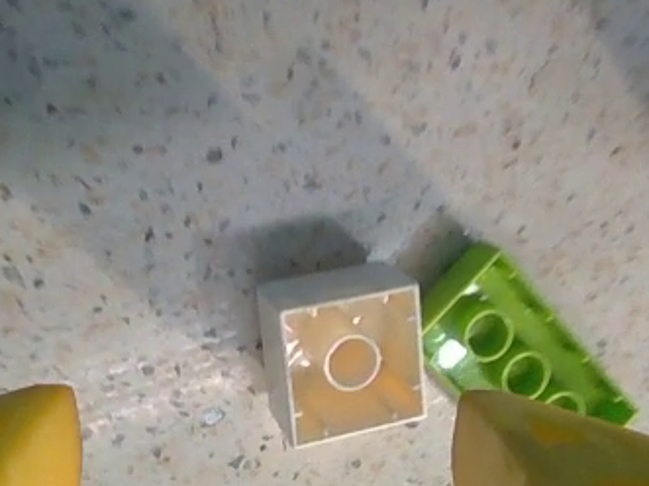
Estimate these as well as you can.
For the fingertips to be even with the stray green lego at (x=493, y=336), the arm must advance 0.079 metres.
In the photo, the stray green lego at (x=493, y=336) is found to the right of the gripper.
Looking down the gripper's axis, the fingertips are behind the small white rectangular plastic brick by 0.057 metres.
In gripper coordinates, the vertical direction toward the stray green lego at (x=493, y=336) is down.
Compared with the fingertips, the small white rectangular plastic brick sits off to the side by 0.017 metres right.
